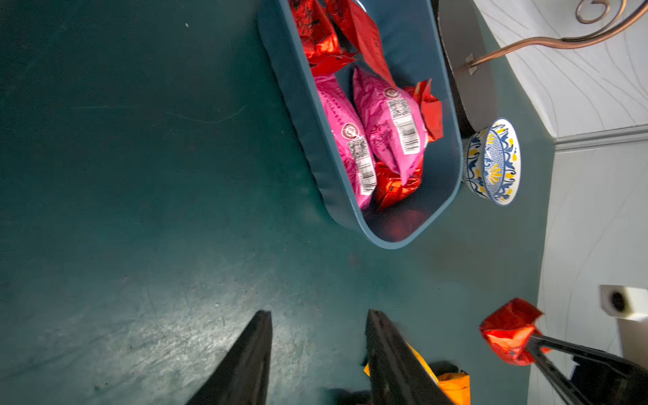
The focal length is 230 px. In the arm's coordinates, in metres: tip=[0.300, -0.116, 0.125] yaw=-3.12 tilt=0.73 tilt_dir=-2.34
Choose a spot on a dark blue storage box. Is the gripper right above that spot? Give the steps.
Dark blue storage box: at (403, 19)
Where the gripper would land: (249, 264)
Error right in the picture: about 0.141 m
Error up in the picture: about 0.223 m
Picture right, in the arm's axes = (cos(yaw), sin(yaw)) = (cos(-3.12), sin(-3.12)) = (-1.000, -0.022)
Picture up, in the arm's axes = (-sin(yaw), cos(yaw)) = (0.022, -1.000)
Move = error right * picture right + error up * picture up = 0.141 * (-1.000, -0.022) + 0.223 * (0.022, -1.000) = (-0.136, -0.226) m
Target = tip + move = (0.300, -0.116) + (-0.136, -0.226) = (0.164, -0.342) m
Distance to move = sqrt((-0.136)^2 + (-0.226)^2) = 0.264 m
Lined up (within 0.02 m)? 0.264 >= 0.02, so no
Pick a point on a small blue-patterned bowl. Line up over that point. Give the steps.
Small blue-patterned bowl: at (480, 155)
Where the gripper would land: (249, 264)
Error right in the picture: about 0.291 m
Error up in the picture: about 0.108 m
Picture right, in the arm's axes = (cos(yaw), sin(yaw)) = (cos(-3.12), sin(-3.12)) = (-1.000, -0.022)
Picture up, in the arm's axes = (-sin(yaw), cos(yaw)) = (0.022, -1.000)
Move = error right * picture right + error up * picture up = 0.291 * (-1.000, -0.022) + 0.108 * (0.022, -1.000) = (-0.289, -0.114) m
Target = tip + move = (0.300, -0.116) + (-0.289, -0.114) = (0.011, -0.230) m
Distance to move = sqrt((-0.289)^2 + (-0.114)^2) = 0.311 m
Lined up before moving (within 0.02 m)? 0.311 >= 0.02, so no
